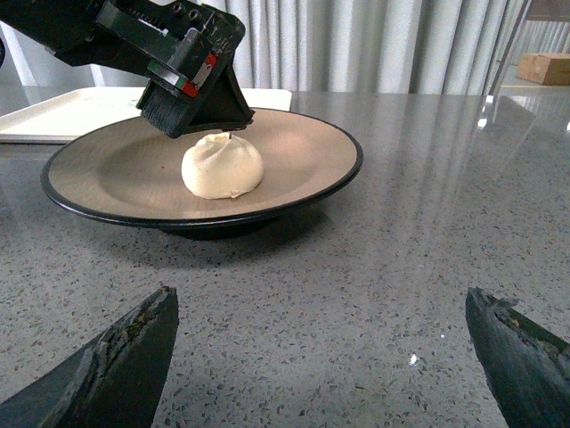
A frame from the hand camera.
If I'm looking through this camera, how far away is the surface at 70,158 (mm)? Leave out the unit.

253

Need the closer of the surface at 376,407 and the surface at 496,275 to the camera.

surface at 376,407

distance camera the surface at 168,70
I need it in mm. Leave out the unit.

184

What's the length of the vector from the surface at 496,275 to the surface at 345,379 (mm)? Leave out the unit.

125

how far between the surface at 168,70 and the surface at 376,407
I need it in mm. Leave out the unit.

186

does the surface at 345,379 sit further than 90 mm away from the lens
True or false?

True.

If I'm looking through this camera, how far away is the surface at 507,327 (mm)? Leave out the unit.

82

